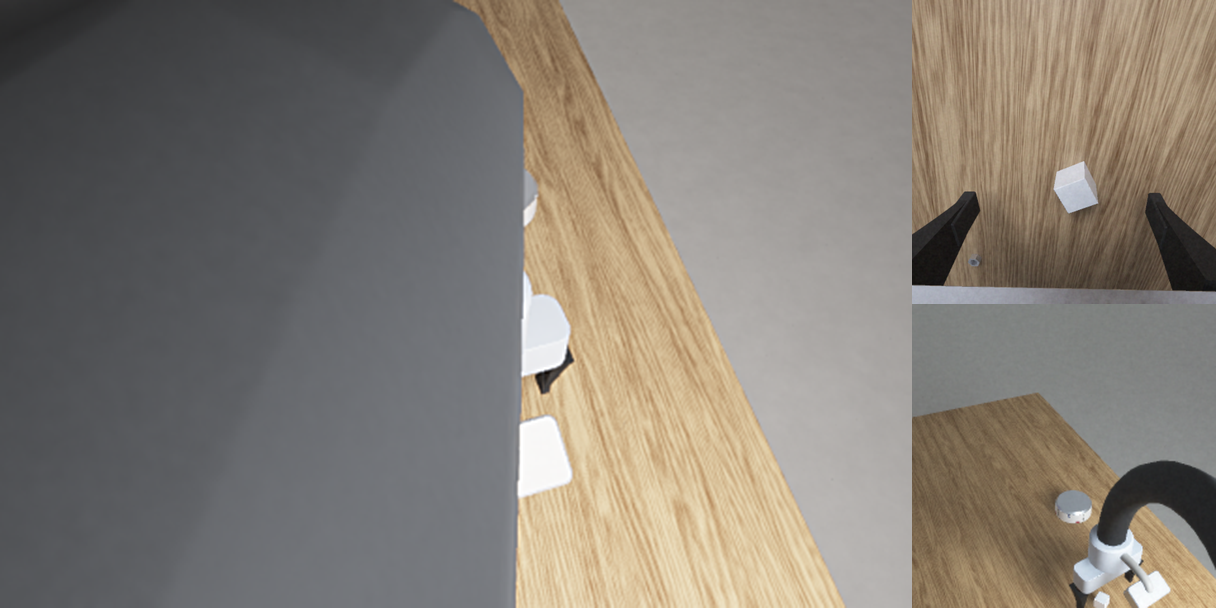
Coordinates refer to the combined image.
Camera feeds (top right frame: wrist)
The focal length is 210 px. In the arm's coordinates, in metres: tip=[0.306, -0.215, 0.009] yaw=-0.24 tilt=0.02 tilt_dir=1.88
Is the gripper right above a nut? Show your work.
Nut: pixel (974, 260)
Going straight down, the gripper lands at: (1061, 200)
Offset right in the picture ≈ -0.084 m
Offset up in the picture ≈ -0.089 m
Picture right, in the arm's axes = (cos(yaw), sin(yaw)) = (cos(-0.24), sin(-0.24)) = (0.971, -0.238)
Picture up, in the arm's axes = (-sin(yaw), cos(yaw)) = (0.238, 0.971)
Move = offset right · picture right + offset up · picture up = -0.084 · (0.971, -0.238) + (-0.089) · (0.238, 0.971) = (-0.103, -0.066) m
New position = tip + move = (0.306, -0.215) + (-0.103, -0.066) = (0.203, -0.281) m
Distance to move = √((-0.103)² + (-0.066)²) = 0.122 m
Lined up (within 0.02 m)? 0.122 ≥ 0.02, so no
